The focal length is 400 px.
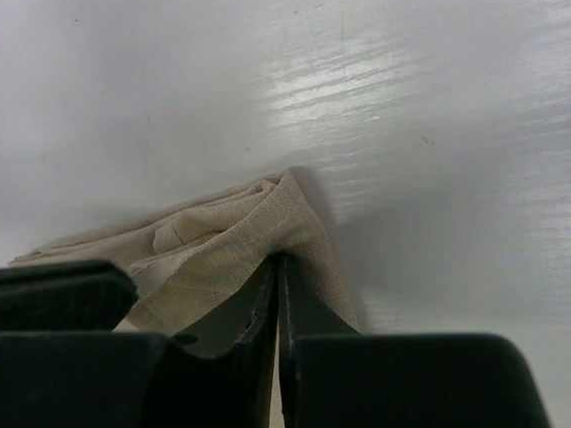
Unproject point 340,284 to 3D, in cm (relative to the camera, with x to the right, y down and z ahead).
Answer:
(2.0, 2.6, 14.6)

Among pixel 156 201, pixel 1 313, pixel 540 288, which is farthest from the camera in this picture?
pixel 156 201

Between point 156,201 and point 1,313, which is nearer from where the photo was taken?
point 1,313

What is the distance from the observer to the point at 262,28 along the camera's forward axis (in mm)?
129

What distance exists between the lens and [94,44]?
15.6 centimetres

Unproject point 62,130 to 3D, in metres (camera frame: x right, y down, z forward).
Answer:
(-0.100, -0.037, 0.179)

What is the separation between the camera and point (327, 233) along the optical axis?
14.4cm

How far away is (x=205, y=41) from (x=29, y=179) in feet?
0.411

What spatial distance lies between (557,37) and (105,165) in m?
0.170

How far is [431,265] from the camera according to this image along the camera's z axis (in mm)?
133

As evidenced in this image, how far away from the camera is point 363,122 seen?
126mm

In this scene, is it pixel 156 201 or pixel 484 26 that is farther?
pixel 156 201

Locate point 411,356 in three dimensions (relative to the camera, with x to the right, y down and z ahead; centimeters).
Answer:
(1.0, 1.2, 3.2)

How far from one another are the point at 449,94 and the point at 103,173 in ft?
0.475

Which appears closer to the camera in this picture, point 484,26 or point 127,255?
point 484,26

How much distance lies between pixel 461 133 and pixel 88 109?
147 mm

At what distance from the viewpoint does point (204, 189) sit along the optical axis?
0.523 ft

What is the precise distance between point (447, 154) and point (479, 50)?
0.030 meters

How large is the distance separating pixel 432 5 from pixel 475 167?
0.048 meters

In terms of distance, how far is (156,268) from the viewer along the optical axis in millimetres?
168

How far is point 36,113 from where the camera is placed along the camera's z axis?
0.181 meters

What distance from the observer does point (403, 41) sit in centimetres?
11.4

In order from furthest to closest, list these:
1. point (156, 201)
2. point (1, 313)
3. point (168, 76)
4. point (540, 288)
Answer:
point (156, 201), point (168, 76), point (540, 288), point (1, 313)
